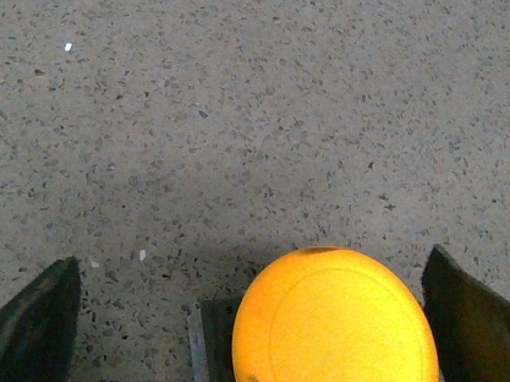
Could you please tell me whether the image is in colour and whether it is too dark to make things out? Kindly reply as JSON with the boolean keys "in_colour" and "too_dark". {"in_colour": true, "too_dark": false}
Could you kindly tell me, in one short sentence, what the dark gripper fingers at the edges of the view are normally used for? They are normally used for grasping and holding objects.
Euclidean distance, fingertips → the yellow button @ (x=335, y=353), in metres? ~0.027 meters
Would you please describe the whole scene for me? The view shows a grey, speckled surface that fills most of the frame. Near the bottom there is a smooth, round, orange-yellow object with something dark beside it. Dark, blurry shapes, which are probably the gripper's fingers, appear at the lower left and right edges.
